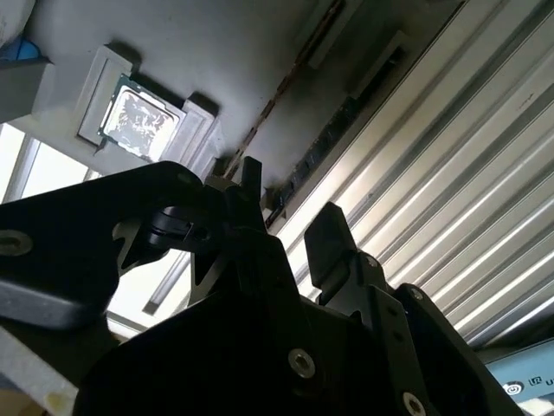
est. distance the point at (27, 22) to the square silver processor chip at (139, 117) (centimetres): 6.9
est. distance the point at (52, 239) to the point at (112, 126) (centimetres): 13.4
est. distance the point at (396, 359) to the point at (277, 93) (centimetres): 14.9
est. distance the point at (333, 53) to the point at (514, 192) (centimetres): 15.4
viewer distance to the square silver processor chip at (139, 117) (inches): 7.1
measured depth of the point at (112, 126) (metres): 0.184
